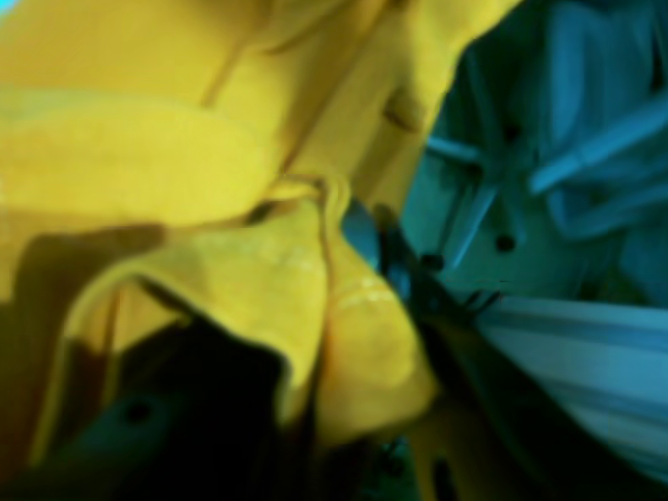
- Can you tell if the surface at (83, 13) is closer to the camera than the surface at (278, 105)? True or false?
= true
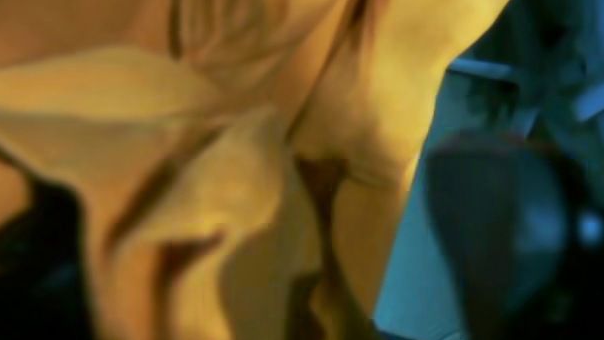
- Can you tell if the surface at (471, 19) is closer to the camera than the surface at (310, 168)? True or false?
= false
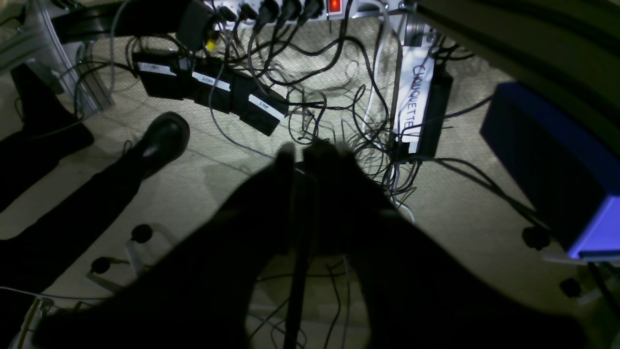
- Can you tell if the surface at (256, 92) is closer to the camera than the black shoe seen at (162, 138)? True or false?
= true
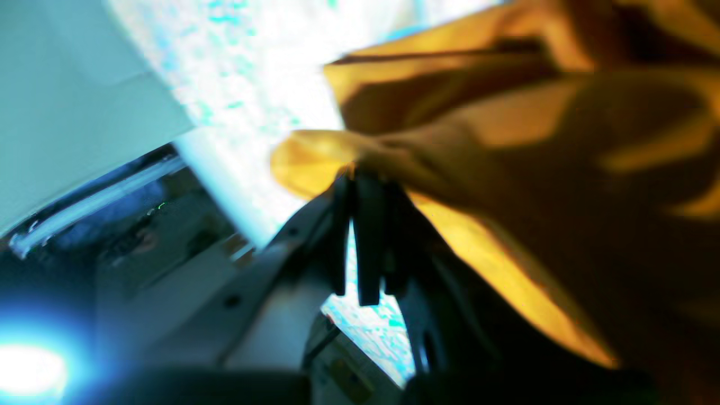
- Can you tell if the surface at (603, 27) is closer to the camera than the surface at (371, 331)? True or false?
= true
